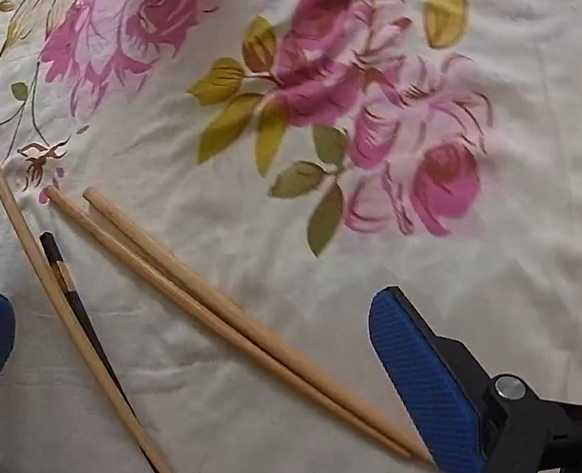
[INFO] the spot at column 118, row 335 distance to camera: 8.3 inches
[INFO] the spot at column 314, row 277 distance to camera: 7.6 inches
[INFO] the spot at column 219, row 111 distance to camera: 8.7 inches
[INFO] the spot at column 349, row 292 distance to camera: 7.5 inches
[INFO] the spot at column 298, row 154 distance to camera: 8.1 inches
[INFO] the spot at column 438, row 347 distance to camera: 3.7 inches
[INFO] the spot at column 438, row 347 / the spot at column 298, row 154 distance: 5.2 inches
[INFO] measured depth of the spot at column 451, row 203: 7.3 inches
